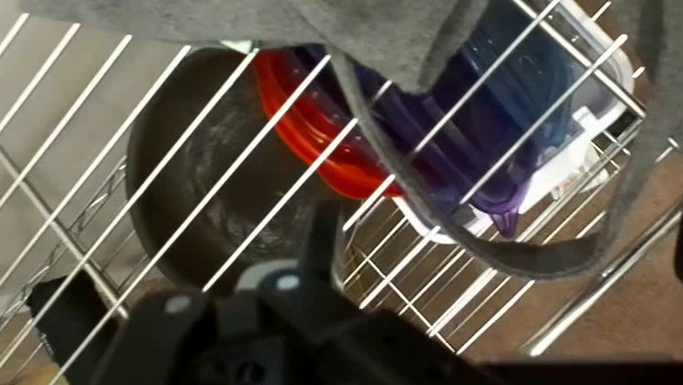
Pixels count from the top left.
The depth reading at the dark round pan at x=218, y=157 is 654 mm.
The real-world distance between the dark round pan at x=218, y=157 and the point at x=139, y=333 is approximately 560 mm.
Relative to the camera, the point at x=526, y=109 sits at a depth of 425 mm.
